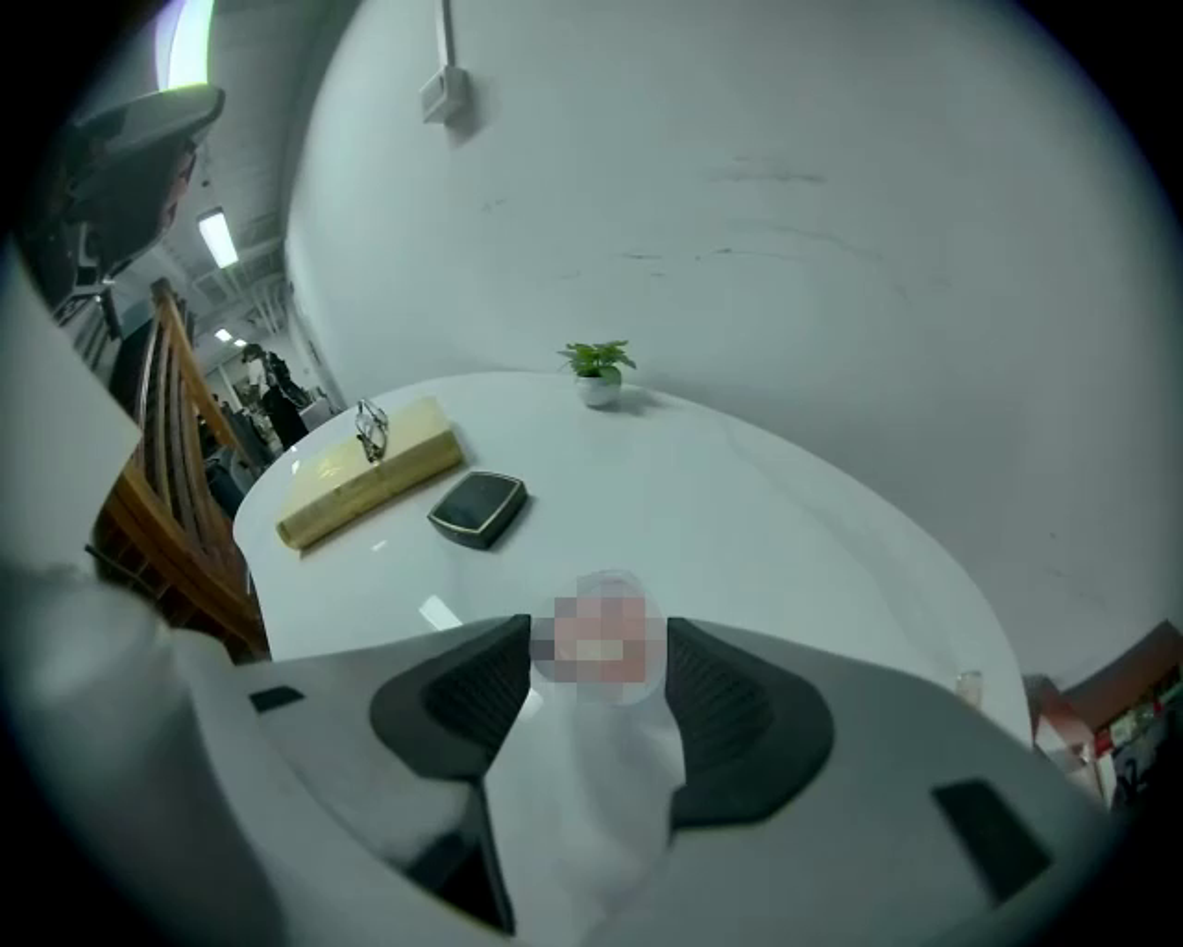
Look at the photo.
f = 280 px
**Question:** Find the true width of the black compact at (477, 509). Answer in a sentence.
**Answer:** The breadth of the black compact at (477, 509) is about 0.071 m.

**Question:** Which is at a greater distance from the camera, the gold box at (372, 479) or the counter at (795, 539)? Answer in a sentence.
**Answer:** Between the counter at (795, 539) and the gold box at (372, 479), the one that lies farther from the camera is the gold box.

